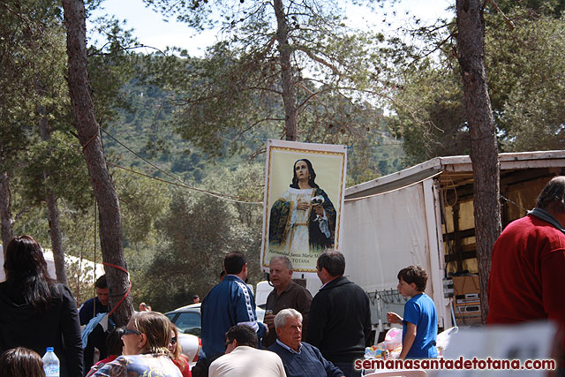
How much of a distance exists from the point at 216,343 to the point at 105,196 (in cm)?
224

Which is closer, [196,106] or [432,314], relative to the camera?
[432,314]

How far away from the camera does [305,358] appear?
4.63 metres

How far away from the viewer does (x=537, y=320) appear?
296 centimetres

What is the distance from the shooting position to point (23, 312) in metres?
4.15

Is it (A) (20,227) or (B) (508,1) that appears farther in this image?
(A) (20,227)

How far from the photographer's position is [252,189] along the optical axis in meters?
38.9

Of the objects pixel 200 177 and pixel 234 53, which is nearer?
pixel 234 53

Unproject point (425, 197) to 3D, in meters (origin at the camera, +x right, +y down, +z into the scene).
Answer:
(2.21, 0.14, 9.62)

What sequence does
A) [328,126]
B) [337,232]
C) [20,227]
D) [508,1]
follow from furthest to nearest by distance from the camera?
[20,227]
[328,126]
[508,1]
[337,232]

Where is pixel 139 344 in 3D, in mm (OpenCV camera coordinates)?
(-826, 906, 3611)

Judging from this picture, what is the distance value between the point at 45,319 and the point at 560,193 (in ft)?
10.8

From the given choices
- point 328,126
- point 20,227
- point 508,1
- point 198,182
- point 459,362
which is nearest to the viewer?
point 459,362

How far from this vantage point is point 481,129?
7.46 meters

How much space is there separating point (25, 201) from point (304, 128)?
9.46 m

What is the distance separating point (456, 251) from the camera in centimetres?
1230

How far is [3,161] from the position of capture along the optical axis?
15766mm

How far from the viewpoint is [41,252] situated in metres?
4.21

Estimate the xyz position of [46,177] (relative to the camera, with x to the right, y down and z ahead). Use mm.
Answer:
(-6111, -274, 16125)

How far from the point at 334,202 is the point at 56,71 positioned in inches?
267

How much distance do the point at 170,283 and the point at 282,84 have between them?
2502cm

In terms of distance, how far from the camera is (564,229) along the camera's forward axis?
10.1ft

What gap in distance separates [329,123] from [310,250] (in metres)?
6.42
